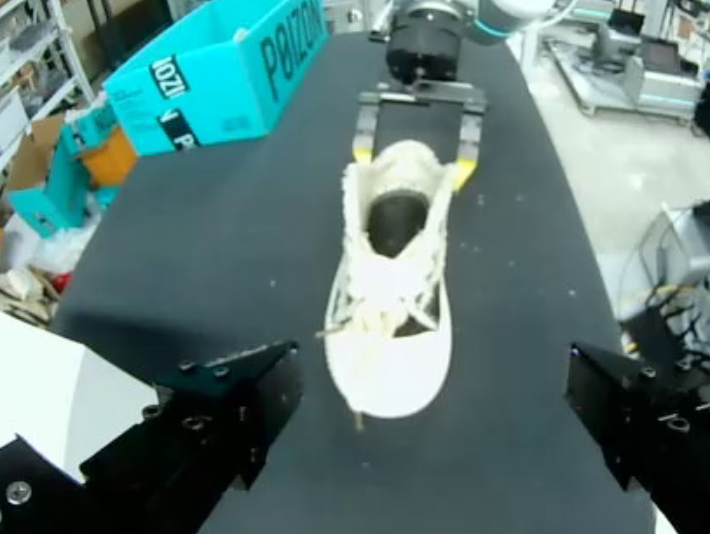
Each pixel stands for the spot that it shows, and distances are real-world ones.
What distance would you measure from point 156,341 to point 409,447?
0.264m

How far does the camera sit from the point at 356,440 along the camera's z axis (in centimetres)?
26.4

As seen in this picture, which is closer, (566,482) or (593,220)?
(566,482)

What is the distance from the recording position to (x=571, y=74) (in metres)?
1.656

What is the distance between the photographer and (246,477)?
0.077 m

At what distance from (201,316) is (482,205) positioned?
0.314 m

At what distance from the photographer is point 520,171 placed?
391 mm

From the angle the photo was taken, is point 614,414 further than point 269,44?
No

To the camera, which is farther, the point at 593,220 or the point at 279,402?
the point at 593,220

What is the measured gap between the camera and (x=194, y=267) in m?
0.385

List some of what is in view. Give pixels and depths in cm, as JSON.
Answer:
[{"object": "shoe", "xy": [396, 288], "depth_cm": 24.9}]

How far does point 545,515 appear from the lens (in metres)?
0.200

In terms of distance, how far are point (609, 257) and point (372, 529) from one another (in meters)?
1.129

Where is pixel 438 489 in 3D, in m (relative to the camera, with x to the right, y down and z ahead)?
(0.052, 0.165, 0.231)

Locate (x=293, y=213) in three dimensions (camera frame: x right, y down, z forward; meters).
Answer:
(-0.069, -0.057, 0.407)

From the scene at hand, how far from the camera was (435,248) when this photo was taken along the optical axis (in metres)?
0.266

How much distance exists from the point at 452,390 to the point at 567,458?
0.356ft

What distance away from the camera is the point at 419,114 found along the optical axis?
0.484 meters
